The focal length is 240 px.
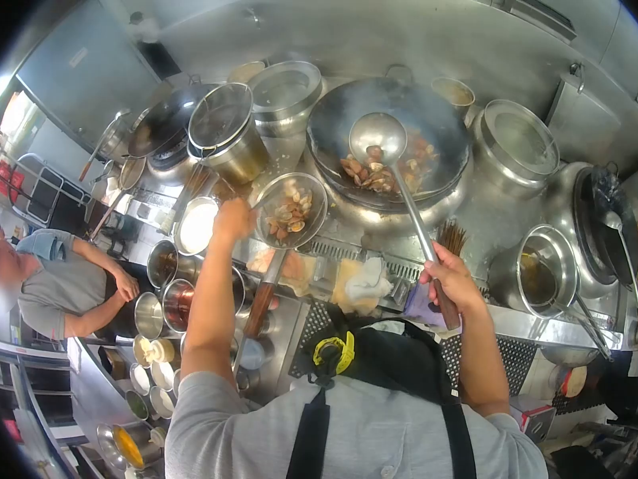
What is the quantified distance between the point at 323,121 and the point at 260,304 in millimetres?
509

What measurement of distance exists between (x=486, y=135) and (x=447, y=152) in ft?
0.806

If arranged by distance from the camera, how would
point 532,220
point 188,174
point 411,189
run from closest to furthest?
point 411,189, point 532,220, point 188,174

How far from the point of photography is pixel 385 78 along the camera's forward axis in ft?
1.990

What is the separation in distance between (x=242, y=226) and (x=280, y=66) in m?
0.798

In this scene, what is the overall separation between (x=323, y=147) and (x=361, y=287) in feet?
1.225

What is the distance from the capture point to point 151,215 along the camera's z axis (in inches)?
34.45

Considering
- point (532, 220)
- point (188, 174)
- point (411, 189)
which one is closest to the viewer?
point (411, 189)

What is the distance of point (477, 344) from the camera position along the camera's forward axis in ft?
1.030

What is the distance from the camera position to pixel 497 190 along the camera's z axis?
662 millimetres

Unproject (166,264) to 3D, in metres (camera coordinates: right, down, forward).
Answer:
(-0.549, 0.088, 0.748)

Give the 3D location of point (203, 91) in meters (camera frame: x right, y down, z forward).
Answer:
(-0.537, -0.676, 0.875)

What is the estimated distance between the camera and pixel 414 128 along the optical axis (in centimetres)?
63.6

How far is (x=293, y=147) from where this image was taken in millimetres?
844

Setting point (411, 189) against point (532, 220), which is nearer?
point (411, 189)

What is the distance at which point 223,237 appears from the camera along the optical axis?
0.415 meters

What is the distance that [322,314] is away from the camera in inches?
54.21

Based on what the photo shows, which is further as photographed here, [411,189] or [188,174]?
[188,174]

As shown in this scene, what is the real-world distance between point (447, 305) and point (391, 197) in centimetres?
29.1

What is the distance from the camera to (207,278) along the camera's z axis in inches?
15.26

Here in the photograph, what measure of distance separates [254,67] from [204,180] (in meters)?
0.604

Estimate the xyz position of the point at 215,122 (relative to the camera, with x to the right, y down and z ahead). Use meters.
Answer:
(-0.340, -0.380, 0.678)
